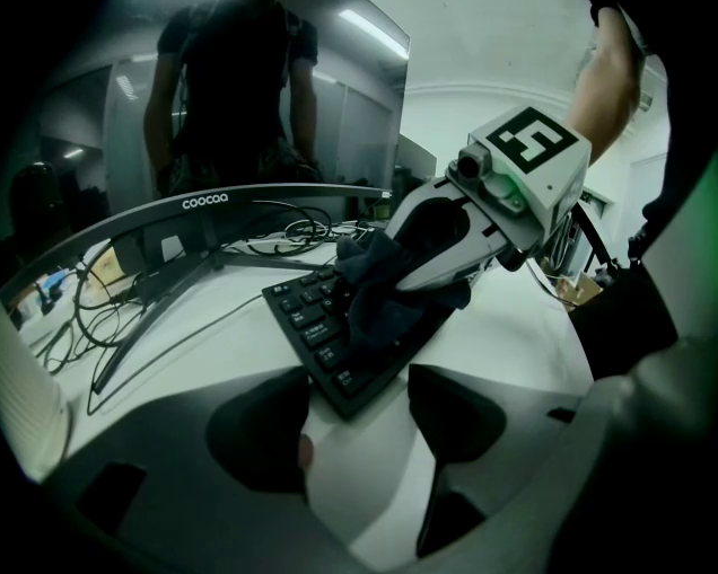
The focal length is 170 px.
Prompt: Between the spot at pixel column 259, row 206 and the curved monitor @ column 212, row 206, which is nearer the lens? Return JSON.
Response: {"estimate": "curved monitor @ column 212, row 206"}

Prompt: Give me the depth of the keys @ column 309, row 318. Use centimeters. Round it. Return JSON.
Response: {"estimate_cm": 12}

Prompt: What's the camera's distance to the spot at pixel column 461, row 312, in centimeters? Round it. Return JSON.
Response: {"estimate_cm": 18}

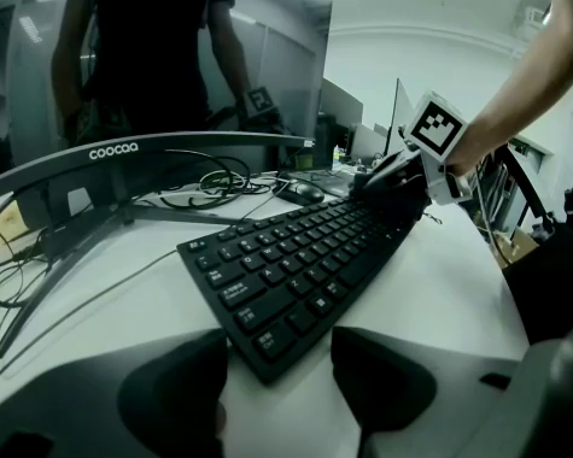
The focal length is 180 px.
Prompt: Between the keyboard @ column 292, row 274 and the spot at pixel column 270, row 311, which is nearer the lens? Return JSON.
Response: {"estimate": "spot at pixel column 270, row 311"}

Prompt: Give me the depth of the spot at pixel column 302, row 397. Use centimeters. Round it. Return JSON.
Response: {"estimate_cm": 7}

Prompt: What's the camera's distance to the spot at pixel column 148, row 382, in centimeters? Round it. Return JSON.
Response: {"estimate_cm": 3}

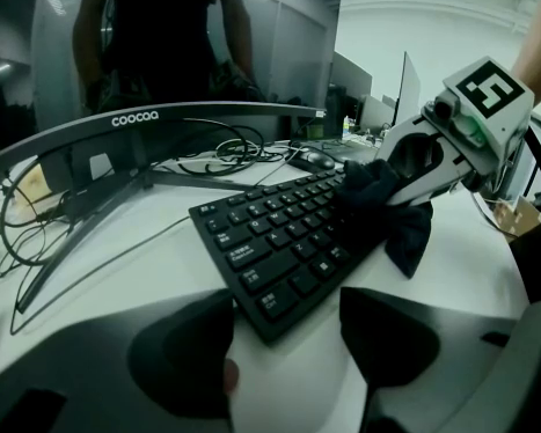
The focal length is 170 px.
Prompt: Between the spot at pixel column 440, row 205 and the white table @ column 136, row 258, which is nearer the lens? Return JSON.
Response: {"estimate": "white table @ column 136, row 258"}

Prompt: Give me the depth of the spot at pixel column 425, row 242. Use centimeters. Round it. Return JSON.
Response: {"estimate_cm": 13}

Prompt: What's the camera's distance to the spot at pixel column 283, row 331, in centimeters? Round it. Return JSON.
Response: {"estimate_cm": 8}

